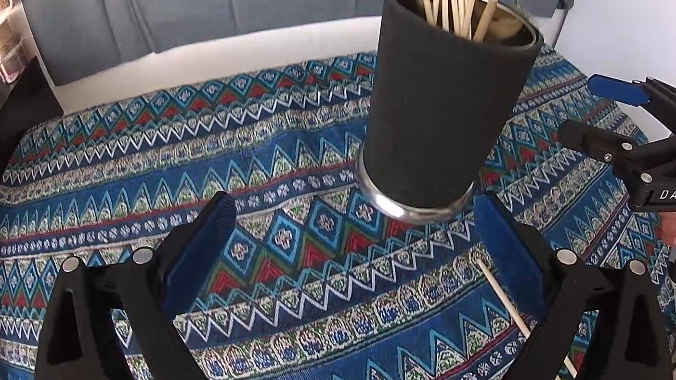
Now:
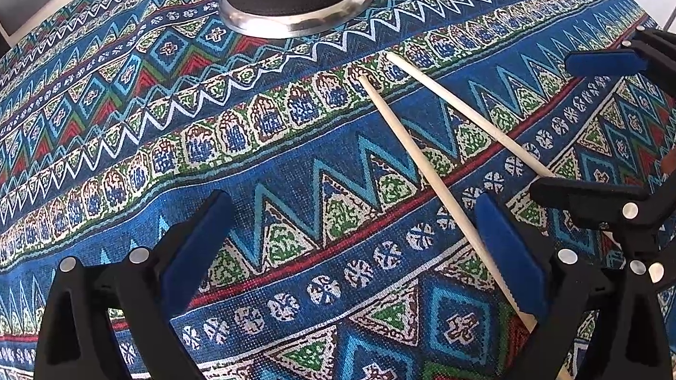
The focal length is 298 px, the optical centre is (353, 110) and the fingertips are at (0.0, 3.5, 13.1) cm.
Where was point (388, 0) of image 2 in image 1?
[487, 189]
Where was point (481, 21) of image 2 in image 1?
[542, 202]
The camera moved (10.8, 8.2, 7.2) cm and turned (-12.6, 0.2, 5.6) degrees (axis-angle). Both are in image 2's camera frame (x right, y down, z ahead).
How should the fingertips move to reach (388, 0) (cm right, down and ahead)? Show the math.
Same point in image 1: (487, 189)
Lens distortion: too large to triangulate
Depth: about 19.8 cm
Right of the camera: about 2.4 cm
Down from the camera: about -7.7 cm
From the fingertips = (right, down, depth) - fingertips = (2.4, -7.7, 19.8) - (0.0, 3.5, 13.1) = (2.4, -11.2, 6.7) cm
Between the fingers? no
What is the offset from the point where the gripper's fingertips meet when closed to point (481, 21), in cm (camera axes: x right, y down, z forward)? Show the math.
Same point in image 1: (542, 202)
Lens distortion: too large to triangulate
Depth: about 19.1 cm
Right of the camera: about 9.1 cm
Down from the camera: about -6.3 cm
From the fingertips = (right, down, depth) - fingertips = (9.1, -6.3, 19.1) - (0.0, 3.5, 13.1) = (9.1, -9.8, 6.0) cm
Between the fingers? no
